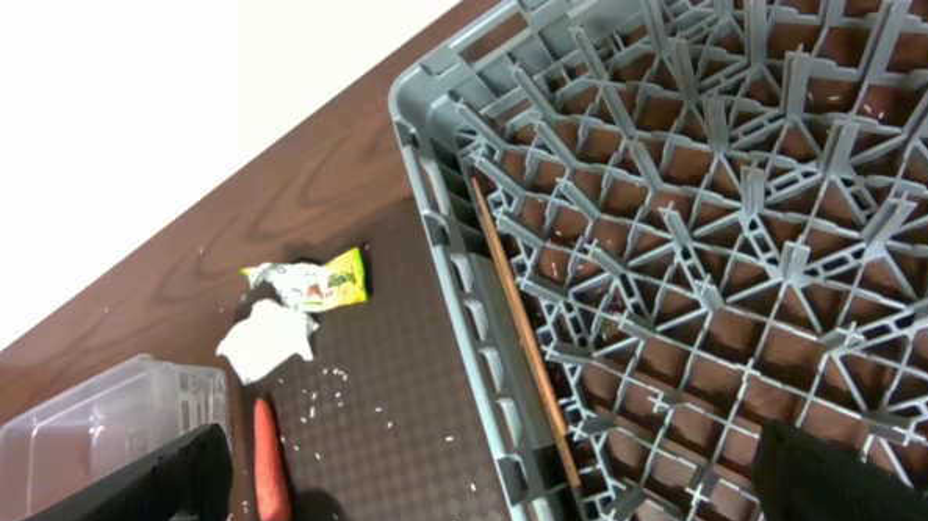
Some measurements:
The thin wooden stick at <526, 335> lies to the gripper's right.
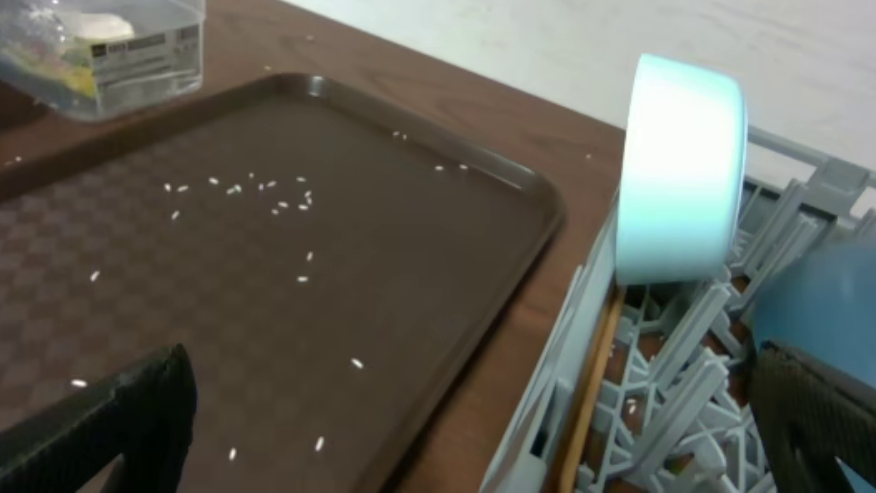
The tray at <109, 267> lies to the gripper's left.
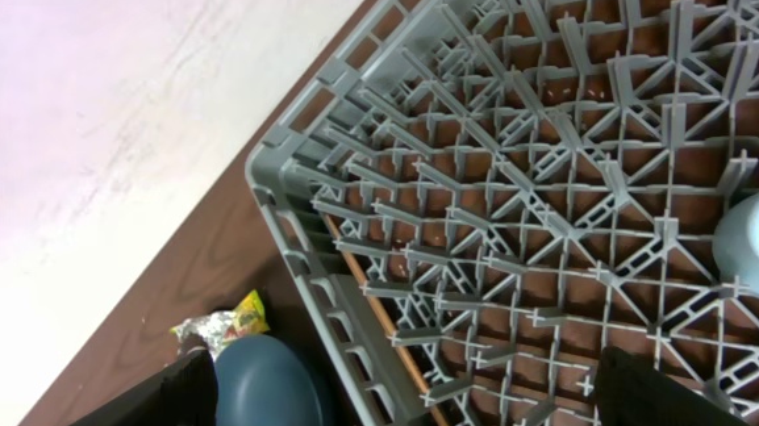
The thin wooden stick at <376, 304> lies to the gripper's left.
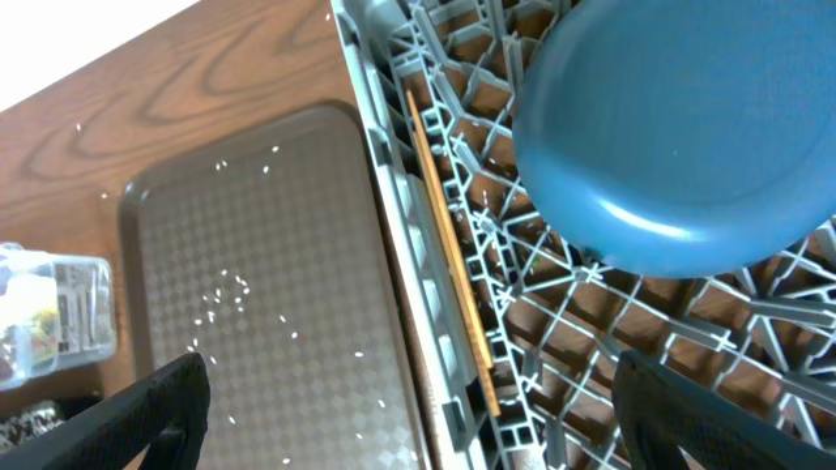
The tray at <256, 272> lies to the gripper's left.
